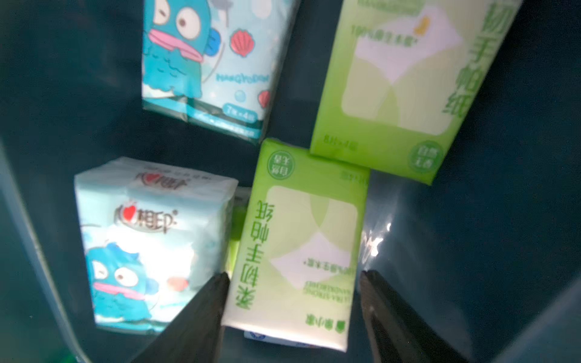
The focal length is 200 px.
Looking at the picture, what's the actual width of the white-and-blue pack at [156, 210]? Approx. 0.053 m
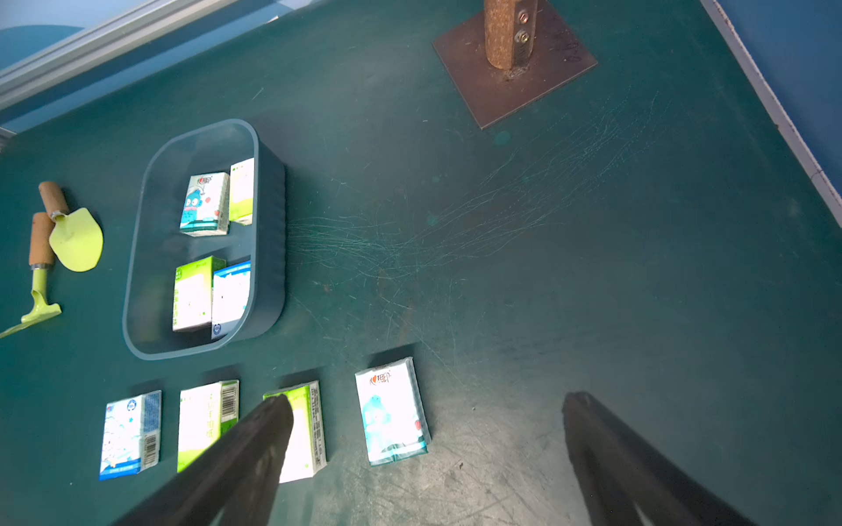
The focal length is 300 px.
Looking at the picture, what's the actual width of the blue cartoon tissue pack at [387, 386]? Approx. 0.057 m
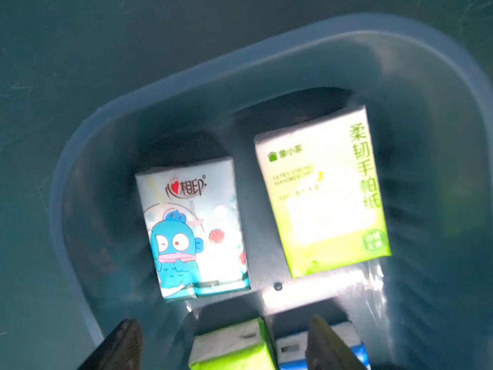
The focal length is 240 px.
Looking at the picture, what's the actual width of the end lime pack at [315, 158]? Approx. 0.054 m
